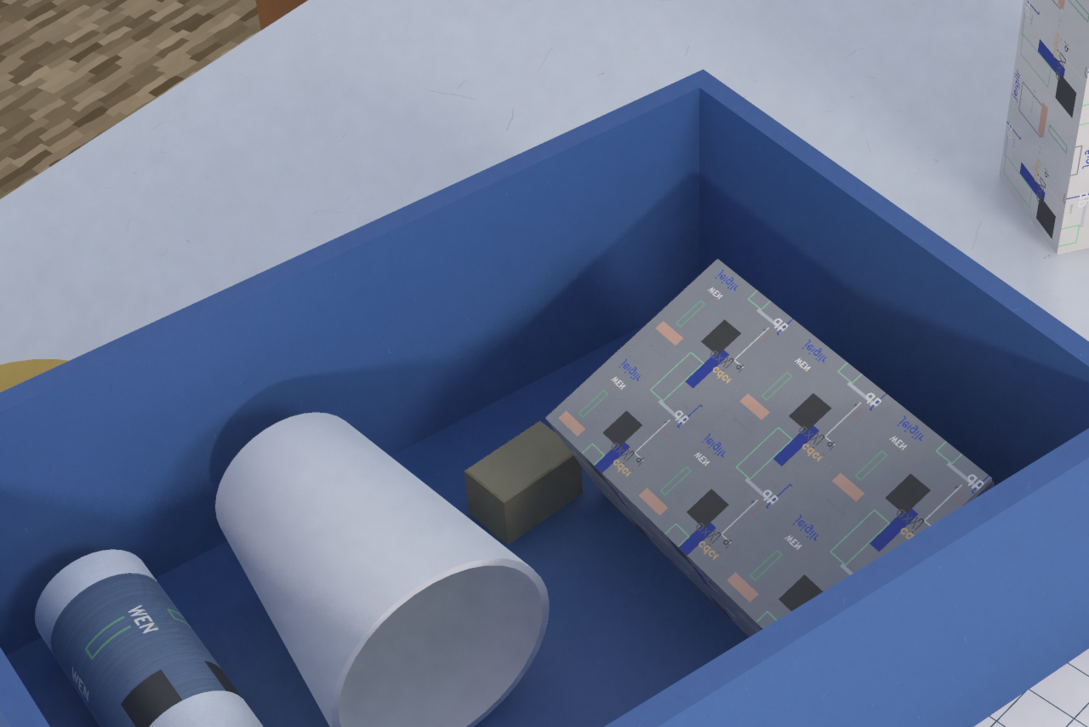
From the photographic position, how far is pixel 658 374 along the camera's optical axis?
0.735 metres

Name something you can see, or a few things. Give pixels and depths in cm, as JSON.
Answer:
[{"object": "cup", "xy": [362, 561], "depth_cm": 65.8}, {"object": "block", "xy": [522, 483], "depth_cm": 76.4}]

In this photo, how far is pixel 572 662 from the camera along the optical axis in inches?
28.74

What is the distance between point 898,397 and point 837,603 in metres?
0.200

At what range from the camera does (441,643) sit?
0.726 meters

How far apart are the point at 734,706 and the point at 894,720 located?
9.8 cm

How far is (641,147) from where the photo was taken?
802 millimetres

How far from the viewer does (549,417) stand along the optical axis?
0.743 meters

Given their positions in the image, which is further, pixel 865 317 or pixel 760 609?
pixel 865 317

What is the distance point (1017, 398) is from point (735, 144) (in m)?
0.168

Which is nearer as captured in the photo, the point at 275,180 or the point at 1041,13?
the point at 1041,13

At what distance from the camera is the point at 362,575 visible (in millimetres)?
654

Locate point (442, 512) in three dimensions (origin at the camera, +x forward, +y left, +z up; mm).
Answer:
(683, 37, -53)

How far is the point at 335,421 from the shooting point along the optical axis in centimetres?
73.1

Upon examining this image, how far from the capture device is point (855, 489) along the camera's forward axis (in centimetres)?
67.6

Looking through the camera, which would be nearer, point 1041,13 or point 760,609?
point 760,609

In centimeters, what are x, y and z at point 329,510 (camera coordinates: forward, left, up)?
(68.0, 7.7, -5.3)

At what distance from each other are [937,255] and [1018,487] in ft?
0.394
